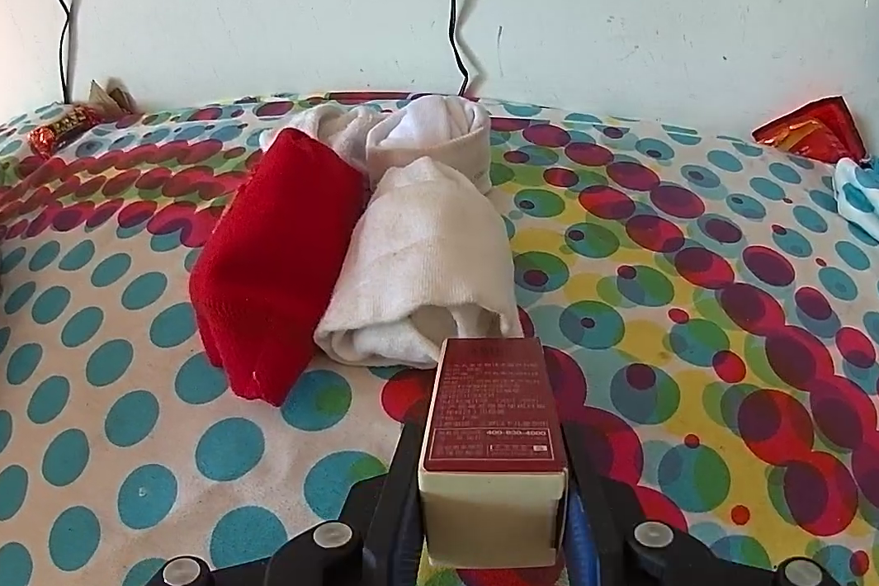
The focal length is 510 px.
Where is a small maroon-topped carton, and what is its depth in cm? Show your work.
Position in the image: (492, 434)
Endpoints: (420, 454), (565, 451)
Apparent size = sqrt((565 - 420)^2 + (454 - 451)^2) = 145 px
True size ≈ 2.9 cm
Distance from the camera = focal length * true size / apparent size = 510 * 2.9 / 145 = 10.2 cm
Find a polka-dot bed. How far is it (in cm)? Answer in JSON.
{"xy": [742, 327], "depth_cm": 18.7}
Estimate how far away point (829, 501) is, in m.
0.133
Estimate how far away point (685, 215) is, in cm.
23.9
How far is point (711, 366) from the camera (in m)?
0.172
